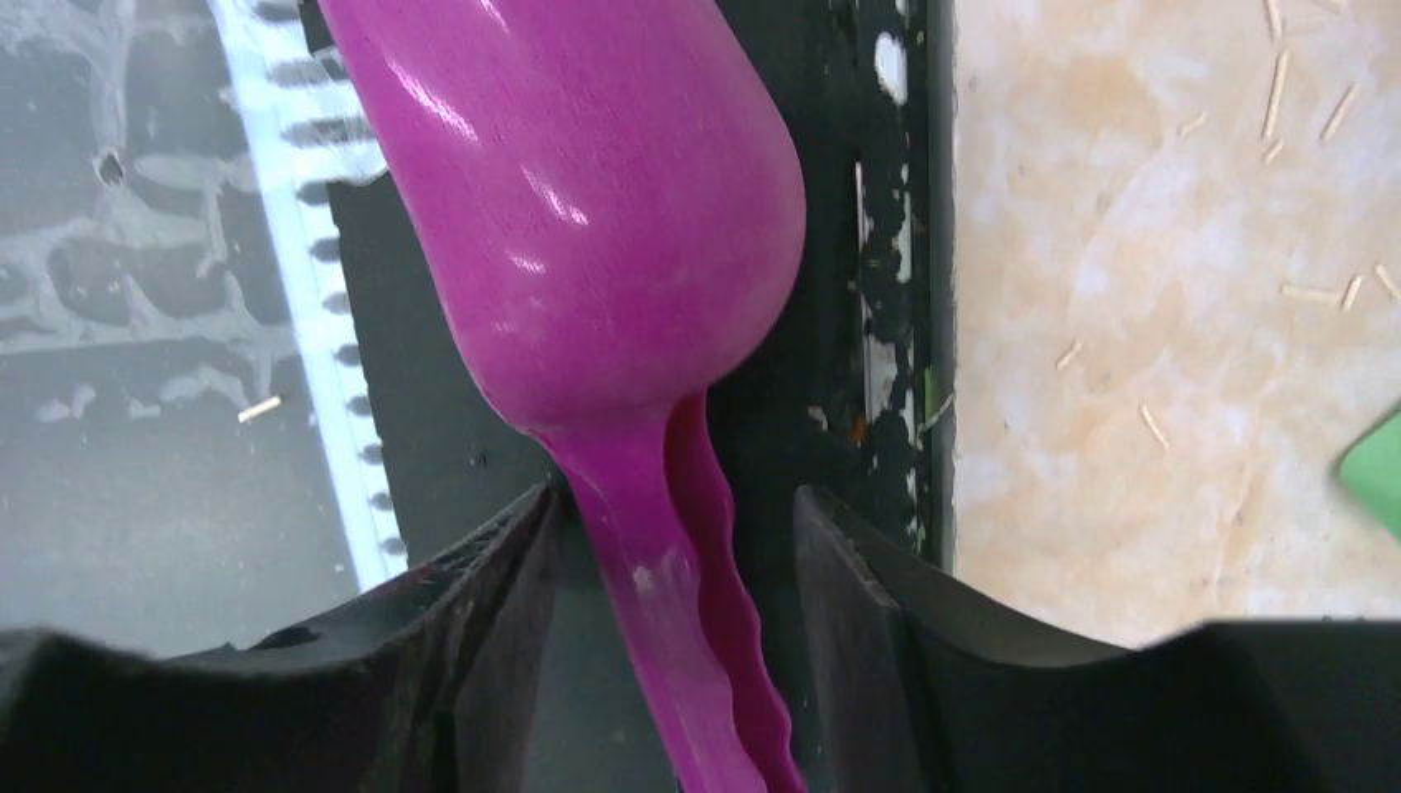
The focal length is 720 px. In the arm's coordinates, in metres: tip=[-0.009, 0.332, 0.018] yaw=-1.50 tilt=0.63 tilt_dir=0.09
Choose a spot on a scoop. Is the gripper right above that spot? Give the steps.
Scoop: pixel (575, 119)
Going straight down, the gripper lands at: (681, 499)
Gap right in the image: about -0.012 m
Gap up in the image: about 0.068 m
Image right, in the arm's axes = (cos(yaw), sin(yaw)) = (cos(-1.50), sin(-1.50)) = (0.071, -0.997)
Image up, in the arm's axes = (-sin(yaw), cos(yaw)) = (0.997, 0.071)
Move = gap right * image right + gap up * image up = -0.012 * (0.071, -0.997) + 0.068 * (0.997, 0.071) = (0.067, 0.017) m
Target = tip + move = (-0.009, 0.332) + (0.067, 0.017) = (0.058, 0.349) m
Length of the move = sqrt(0.067^2 + 0.017^2) = 0.069 m
Lined up (within 0.02 m)? 0.069 >= 0.02, so no
